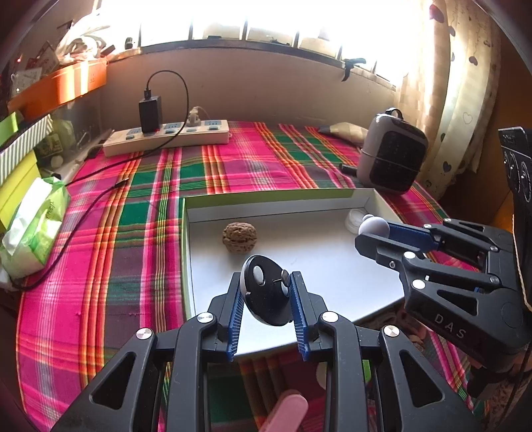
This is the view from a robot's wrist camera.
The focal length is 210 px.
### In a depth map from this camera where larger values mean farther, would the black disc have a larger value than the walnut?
No.

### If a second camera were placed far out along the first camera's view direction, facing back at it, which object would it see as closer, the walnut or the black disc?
The walnut.

